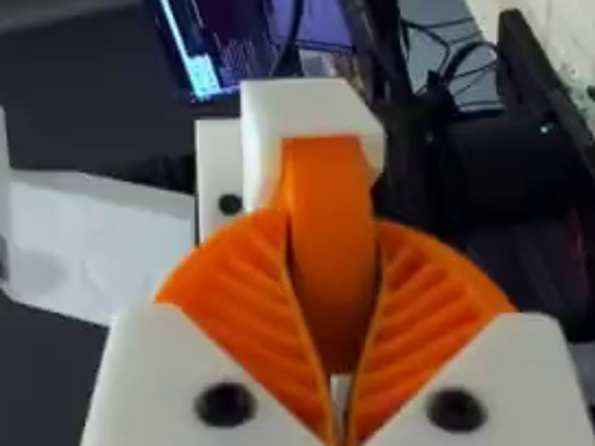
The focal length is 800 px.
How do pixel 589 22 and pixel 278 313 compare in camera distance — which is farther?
pixel 589 22

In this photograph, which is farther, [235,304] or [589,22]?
[589,22]

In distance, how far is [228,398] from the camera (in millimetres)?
141

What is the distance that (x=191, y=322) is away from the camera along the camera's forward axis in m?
0.16

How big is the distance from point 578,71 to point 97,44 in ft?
11.45

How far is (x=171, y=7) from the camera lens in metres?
2.26

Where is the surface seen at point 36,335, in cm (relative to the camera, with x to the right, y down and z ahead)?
(-86.7, 37.2, 270.5)

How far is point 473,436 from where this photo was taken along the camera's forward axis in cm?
12.9

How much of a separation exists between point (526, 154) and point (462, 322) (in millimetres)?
282

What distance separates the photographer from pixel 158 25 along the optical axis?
2.29m

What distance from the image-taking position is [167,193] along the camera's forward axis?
0.31 meters

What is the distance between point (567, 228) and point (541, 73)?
9.0 cm

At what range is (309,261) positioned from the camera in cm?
17.7

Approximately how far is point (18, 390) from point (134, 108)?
4.709ft

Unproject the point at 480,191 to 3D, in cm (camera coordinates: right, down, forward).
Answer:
(9.7, -1.7, 42.2)

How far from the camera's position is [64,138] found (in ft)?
11.65

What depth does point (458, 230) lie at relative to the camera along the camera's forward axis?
43.9cm

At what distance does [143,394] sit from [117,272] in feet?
0.59

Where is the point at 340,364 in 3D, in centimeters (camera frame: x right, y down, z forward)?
(0.9, 3.1, 17.7)

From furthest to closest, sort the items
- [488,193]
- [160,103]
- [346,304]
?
[160,103]
[488,193]
[346,304]

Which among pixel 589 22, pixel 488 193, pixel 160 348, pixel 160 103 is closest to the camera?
pixel 160 348

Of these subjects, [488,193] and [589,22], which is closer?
[589,22]

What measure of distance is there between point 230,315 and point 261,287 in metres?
0.01
